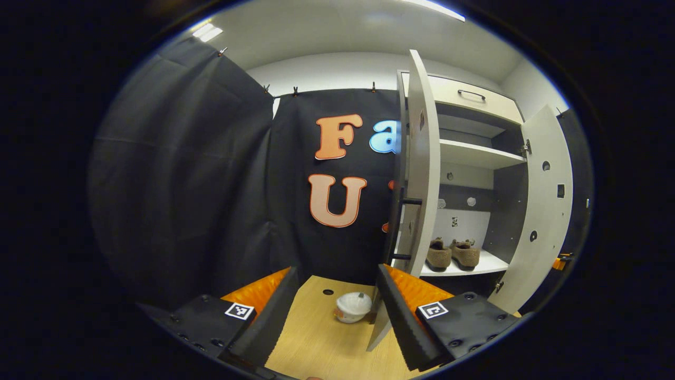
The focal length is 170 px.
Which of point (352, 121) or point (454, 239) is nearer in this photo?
point (454, 239)

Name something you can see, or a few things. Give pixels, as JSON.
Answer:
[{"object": "white bowl", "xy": [352, 307]}]

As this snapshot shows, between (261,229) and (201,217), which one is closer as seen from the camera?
(201,217)

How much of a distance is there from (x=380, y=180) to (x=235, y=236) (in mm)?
797

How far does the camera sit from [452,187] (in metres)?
0.68

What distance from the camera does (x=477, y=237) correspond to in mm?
613

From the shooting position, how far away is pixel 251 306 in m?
0.07

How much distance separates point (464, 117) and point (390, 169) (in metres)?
0.47

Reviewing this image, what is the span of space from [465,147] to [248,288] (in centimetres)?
67.2

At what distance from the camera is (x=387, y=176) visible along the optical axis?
0.80 meters

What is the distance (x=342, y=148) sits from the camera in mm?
877

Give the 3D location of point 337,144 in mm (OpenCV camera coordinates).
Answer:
(1, -303, 885)

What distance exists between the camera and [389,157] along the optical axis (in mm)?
802

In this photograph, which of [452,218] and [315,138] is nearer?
[452,218]

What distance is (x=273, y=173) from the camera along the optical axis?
92.7cm

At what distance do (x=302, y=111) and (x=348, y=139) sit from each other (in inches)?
16.21

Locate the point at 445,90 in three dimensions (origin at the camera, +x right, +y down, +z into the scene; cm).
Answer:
(41.7, -44.7, 42.7)

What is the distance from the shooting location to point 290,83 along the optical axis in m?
1.07
